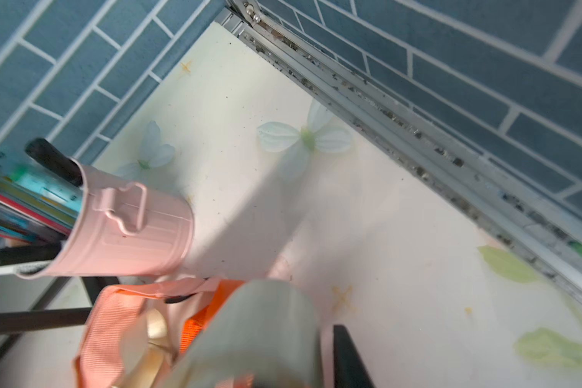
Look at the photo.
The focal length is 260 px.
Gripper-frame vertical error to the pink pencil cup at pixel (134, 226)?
Shift 1.7 in down.
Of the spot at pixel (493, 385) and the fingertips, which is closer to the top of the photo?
The fingertips are nearer the top of the photo than the spot at pixel (493, 385).
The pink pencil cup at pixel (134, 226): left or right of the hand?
Left, I think.
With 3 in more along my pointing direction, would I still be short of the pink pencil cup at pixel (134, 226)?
Yep.
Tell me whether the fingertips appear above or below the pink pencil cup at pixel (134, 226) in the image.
In the image, the fingertips are below the pink pencil cup at pixel (134, 226).
